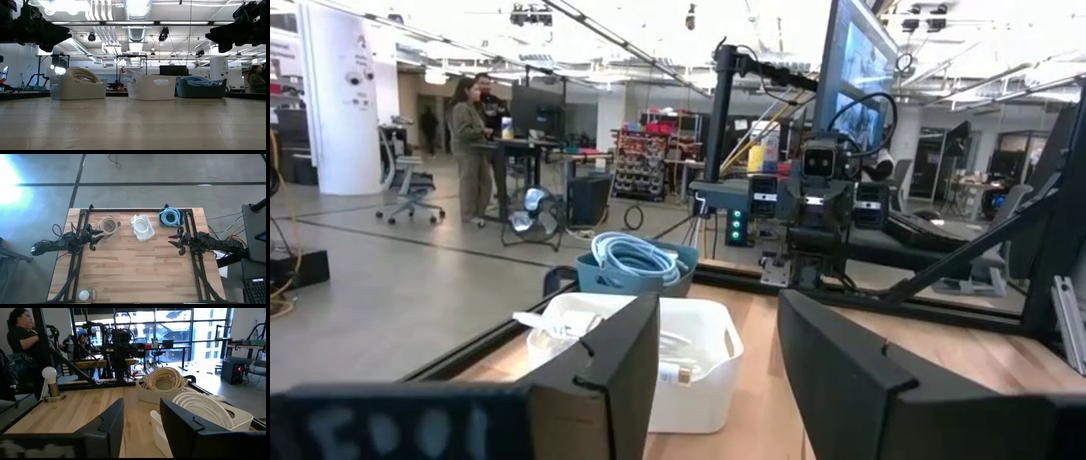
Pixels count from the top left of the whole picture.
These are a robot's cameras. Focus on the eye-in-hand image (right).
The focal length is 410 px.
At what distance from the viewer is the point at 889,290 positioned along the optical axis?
2.445 ft

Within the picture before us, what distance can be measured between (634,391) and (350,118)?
21.573 feet

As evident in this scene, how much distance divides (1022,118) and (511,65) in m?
6.891

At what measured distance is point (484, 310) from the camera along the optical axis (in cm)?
279.5

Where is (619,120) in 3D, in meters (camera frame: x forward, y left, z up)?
(5.843, 0.896, 1.604)

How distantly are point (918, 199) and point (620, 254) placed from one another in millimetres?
5607

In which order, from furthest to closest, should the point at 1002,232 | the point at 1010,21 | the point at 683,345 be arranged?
the point at 1010,21, the point at 1002,232, the point at 683,345

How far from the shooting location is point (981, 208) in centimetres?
492.5

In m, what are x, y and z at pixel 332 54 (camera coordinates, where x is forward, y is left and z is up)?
(4.813, 4.124, 2.116)

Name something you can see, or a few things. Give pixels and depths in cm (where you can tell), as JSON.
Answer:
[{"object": "table", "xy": [851, 296], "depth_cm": 74.4}, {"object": "light blue coil", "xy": [637, 259]}]

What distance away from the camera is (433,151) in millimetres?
6144

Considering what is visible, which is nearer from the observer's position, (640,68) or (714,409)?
(714,409)

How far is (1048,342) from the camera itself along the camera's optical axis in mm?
677

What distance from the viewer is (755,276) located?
32.77 inches

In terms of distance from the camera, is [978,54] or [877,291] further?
[978,54]

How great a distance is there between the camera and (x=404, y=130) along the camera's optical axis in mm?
5619

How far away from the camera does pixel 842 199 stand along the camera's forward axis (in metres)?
0.551

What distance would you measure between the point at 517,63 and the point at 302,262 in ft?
12.818
